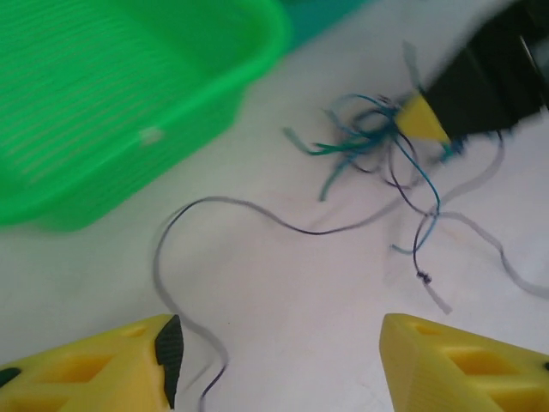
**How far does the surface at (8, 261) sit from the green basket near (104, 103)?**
I get 15.3 cm.

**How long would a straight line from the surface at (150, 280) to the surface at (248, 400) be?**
Estimated: 10.4 cm.

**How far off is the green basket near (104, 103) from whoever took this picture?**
I'd say 30.4 cm.

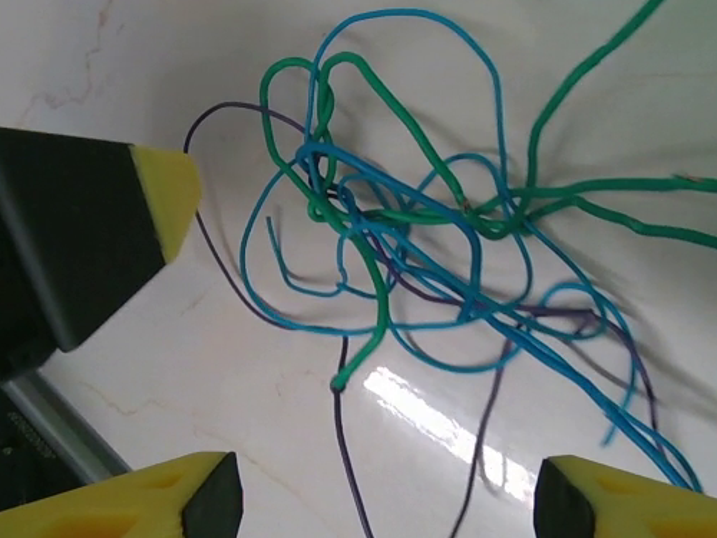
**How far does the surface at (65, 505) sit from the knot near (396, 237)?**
I get 14.1 cm.

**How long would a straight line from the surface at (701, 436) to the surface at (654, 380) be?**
Estimated: 1.9 cm.

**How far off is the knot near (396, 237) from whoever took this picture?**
I'd say 19.8 cm.

